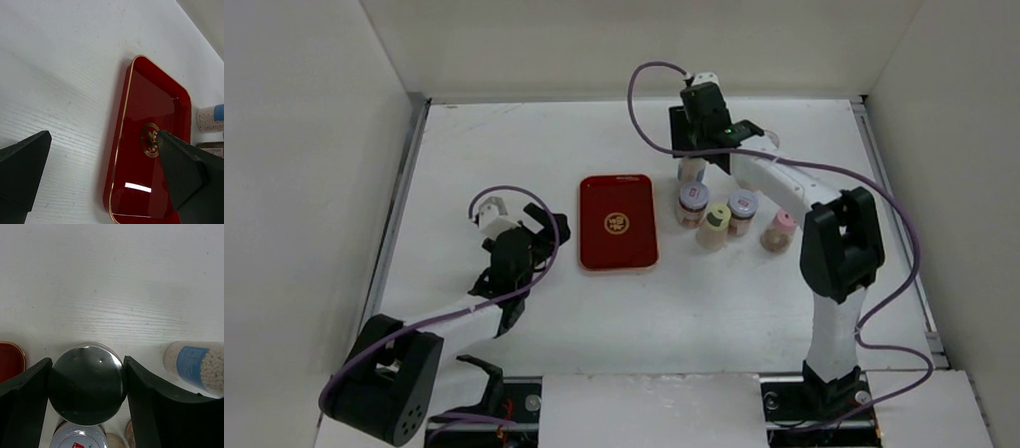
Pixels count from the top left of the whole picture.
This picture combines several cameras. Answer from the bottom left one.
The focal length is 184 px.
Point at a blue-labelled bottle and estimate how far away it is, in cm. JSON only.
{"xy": [205, 367], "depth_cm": 18.4}
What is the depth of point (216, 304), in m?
0.287
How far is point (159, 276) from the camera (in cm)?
28.2
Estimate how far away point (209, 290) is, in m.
0.286
